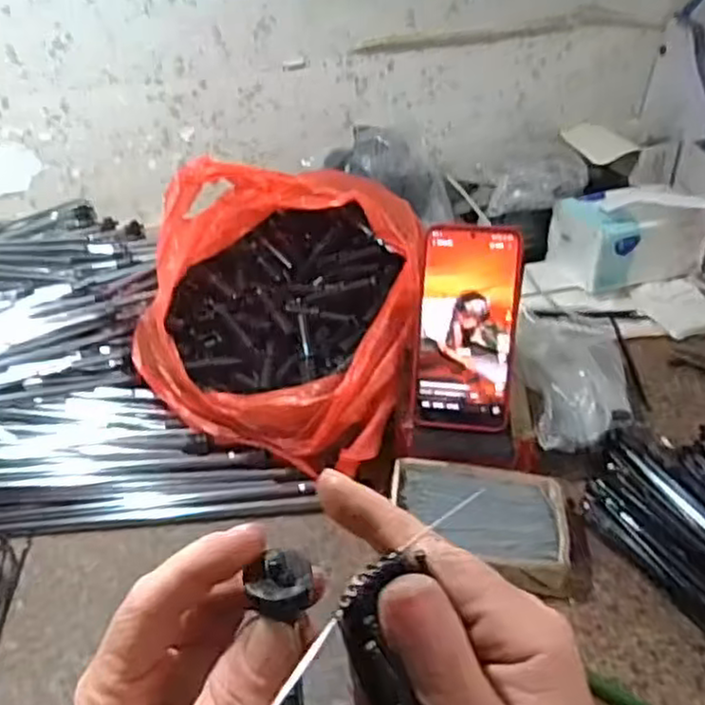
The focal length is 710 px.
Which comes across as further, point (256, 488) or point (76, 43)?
point (76, 43)

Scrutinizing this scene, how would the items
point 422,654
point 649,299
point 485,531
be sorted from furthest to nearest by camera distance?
1. point 649,299
2. point 485,531
3. point 422,654

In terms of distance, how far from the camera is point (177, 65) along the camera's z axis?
30.28 inches

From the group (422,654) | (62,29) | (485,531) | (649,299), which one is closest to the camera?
(422,654)

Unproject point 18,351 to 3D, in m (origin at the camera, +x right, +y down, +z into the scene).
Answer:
(-0.328, -0.001, 0.667)

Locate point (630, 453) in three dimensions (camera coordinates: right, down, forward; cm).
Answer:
(23.6, 8.5, 63.9)

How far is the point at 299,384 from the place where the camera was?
1.978 feet

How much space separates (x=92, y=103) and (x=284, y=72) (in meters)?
0.224

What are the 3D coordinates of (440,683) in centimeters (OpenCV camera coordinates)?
(2.3, 8.9, 20.0)

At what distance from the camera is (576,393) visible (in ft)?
2.030

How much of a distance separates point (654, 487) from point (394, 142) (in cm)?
45.5

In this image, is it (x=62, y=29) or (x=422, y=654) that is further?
(x=62, y=29)

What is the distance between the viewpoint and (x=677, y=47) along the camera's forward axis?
88.3 centimetres

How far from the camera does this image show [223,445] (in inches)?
23.99

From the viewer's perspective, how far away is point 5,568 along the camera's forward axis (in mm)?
543

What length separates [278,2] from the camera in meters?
0.756

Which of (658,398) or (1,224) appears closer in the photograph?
(658,398)

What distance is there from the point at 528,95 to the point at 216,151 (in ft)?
1.322

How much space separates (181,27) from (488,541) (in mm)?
607

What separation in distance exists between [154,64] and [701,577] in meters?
0.713

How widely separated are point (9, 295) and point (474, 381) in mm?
456

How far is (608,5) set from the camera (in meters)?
0.864

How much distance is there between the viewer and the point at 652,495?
0.608 m
